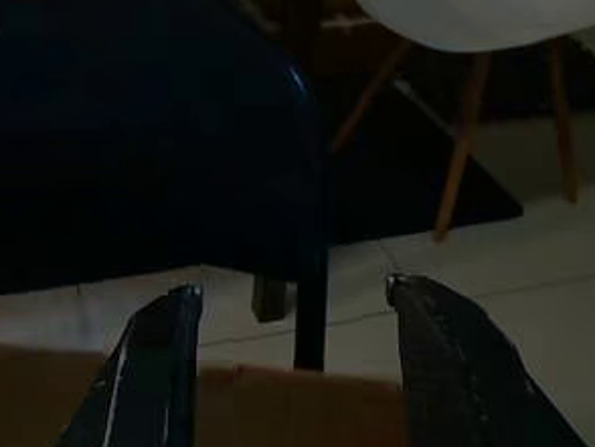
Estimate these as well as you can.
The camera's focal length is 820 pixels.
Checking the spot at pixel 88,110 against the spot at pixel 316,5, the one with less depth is the spot at pixel 88,110.
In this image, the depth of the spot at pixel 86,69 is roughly 50 centimeters.
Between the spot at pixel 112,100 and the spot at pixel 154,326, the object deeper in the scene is the spot at pixel 112,100.
